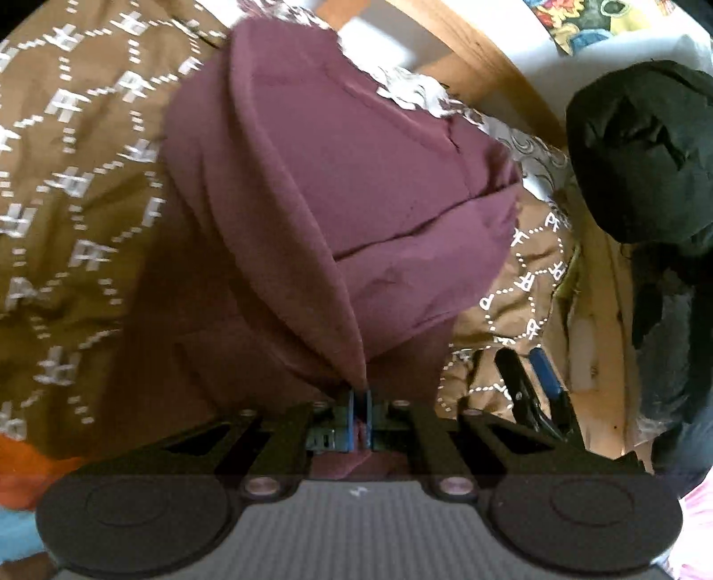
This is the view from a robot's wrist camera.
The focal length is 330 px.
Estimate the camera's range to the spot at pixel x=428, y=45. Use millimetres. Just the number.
371
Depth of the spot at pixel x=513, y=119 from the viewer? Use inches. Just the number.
18.8
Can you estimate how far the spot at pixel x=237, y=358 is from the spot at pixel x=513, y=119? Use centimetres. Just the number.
58.0
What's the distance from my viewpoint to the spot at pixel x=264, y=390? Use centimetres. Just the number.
26.0
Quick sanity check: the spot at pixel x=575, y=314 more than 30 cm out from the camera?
yes
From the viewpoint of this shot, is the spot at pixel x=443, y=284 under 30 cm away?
no
